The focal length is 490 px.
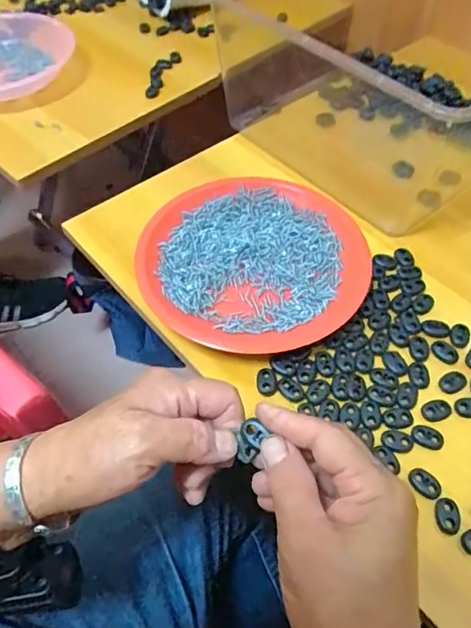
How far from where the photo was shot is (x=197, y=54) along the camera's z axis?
669mm

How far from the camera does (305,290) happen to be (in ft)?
1.367

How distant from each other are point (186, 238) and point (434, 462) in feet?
0.887

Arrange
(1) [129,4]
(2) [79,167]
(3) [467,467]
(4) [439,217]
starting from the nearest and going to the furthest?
(3) [467,467] → (4) [439,217] → (1) [129,4] → (2) [79,167]

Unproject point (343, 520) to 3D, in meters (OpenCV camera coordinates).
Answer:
(0.048, 0.092, 0.217)

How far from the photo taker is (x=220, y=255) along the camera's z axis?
434mm

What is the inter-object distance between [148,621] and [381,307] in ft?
0.988

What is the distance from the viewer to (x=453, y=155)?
51.9 centimetres

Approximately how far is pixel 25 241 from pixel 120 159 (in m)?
0.322

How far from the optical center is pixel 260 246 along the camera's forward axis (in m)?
0.440

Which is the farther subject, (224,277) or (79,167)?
(79,167)

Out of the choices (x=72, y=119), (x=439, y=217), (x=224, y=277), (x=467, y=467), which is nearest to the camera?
(x=467, y=467)

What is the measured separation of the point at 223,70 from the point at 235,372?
45.9 centimetres

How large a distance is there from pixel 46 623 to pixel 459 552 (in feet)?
0.901

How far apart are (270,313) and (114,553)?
21.8cm

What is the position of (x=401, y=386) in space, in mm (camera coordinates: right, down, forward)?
(126, 55, 369)

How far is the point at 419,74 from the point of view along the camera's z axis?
60.3cm

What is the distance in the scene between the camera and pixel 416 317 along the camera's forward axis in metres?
0.404

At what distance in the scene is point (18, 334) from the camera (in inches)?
40.08

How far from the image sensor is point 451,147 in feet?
1.723

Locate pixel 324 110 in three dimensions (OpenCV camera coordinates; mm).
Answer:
(106, -243, 579)

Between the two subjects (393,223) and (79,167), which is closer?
(393,223)

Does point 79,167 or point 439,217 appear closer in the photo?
point 439,217
